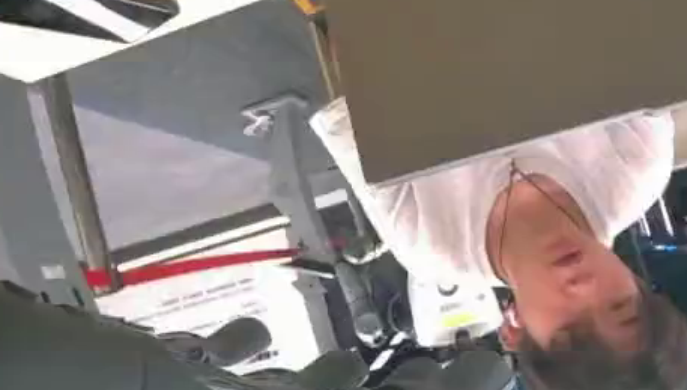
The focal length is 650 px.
### Please tell me the depth of the spot at pixel [397, 57] as seen from the camera.
About 323 millimetres.

### does the spot at pixel [459, 98] exceed 200 millimetres in distance from the camera
(yes/no)
Yes.

### In this image, is the spot at pixel [478, 20] over 100 millimetres away from the camera? (yes/no)
Yes.

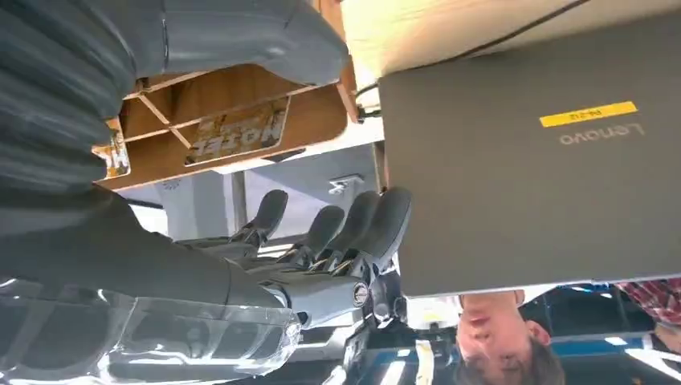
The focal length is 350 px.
### Please tell me the depth of the spot at pixel [558, 93] as seen from the camera.
About 318 millimetres.

### does the spot at pixel [553, 254] exceed 200 millimetres in distance from the camera
(yes/no)
Yes.

### In this image, is the spot at pixel [546, 102] over 700 millimetres away from the camera? (yes/no)
No.

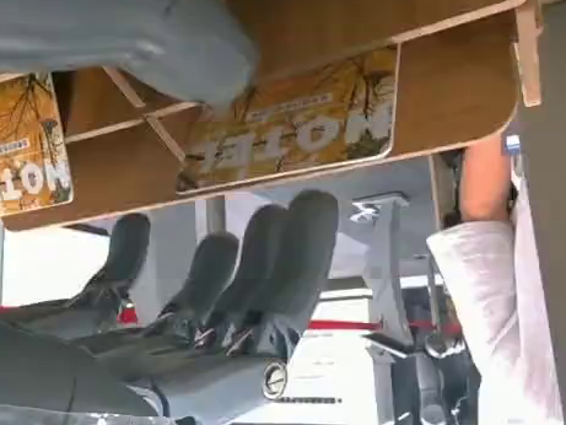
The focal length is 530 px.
### Please tell me the depth of the spot at pixel [368, 38] as seen from the camera.
About 126 millimetres.

### does the spot at pixel [150, 108] exceed 370 millimetres in distance from the camera
(yes/no)
No.

### In this image, is the spot at pixel [168, 114] over 100 millimetres away from the camera? (yes/no)
Yes.

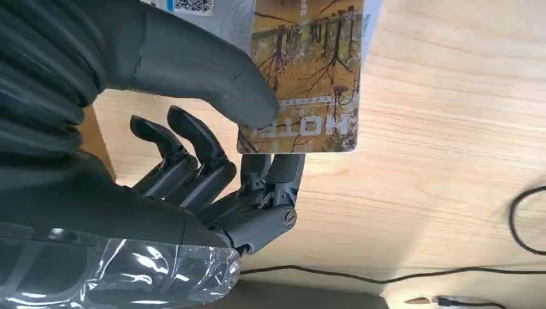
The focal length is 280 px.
### Please tell me the depth of the spot at pixel [489, 128] as seen from the camera.
About 236 millimetres.

### does the spot at pixel [372, 92] exceed 440 millimetres in distance from the camera
(yes/no)
No.

### In this image, is the spot at pixel [398, 145] over 500 millimetres away from the camera? (yes/no)
No.

